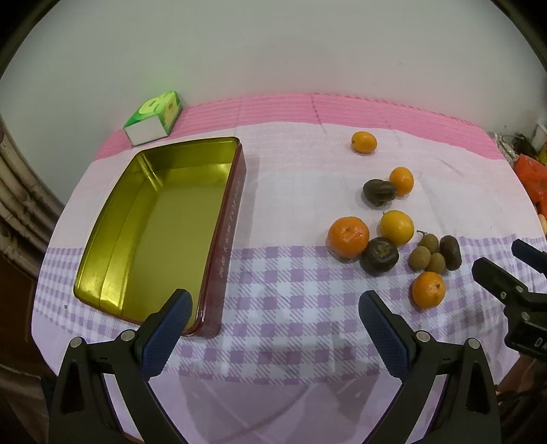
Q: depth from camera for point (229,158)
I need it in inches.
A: 11 inches
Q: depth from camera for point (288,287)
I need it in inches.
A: 8 inches
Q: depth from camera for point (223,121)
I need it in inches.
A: 15 inches
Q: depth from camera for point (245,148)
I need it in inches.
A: 12 inches
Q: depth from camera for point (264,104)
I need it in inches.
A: 16 inches
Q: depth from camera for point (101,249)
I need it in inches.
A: 8 inches
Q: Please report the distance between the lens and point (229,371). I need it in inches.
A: 6 inches
